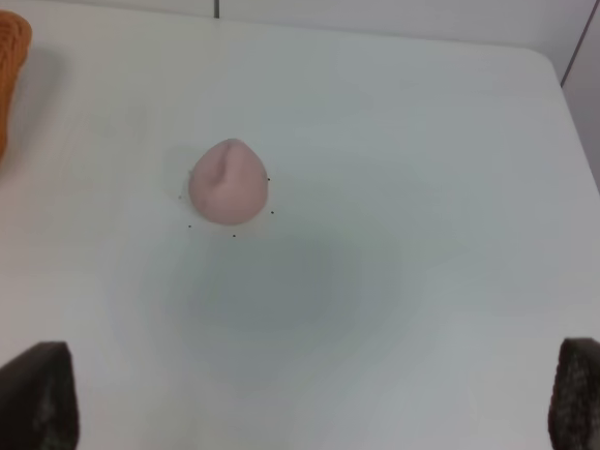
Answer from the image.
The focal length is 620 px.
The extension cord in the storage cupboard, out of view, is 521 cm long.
What's the z-distance of the spot at 165,86 from the camera? Use inches. No need to be exact.
Maybe 24 inches.
The spot at 581,396: less than 9 inches from camera? Write 1 for yes and 0 for no.
1
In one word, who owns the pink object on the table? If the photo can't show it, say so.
Unknown
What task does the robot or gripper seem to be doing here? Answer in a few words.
Probably picking up the pink object
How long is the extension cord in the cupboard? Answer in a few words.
521 cm
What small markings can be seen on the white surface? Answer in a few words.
A few small dark dots
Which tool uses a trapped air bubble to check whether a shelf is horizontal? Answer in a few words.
A spirit level
Can you tell me which is farther away, the spot at 355,220 or the spot at 126,20?
It would be the spot at 126,20.
